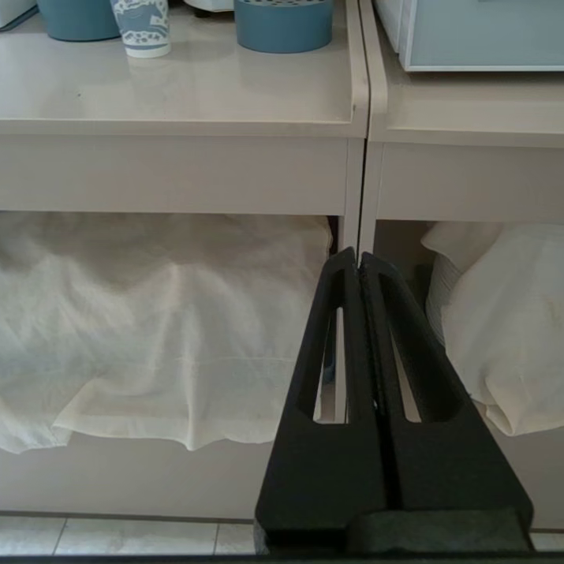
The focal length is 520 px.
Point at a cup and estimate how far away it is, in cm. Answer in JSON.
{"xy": [143, 28], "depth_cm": 55.8}
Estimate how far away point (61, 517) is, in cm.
106.3
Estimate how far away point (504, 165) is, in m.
0.479
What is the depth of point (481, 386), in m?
0.809
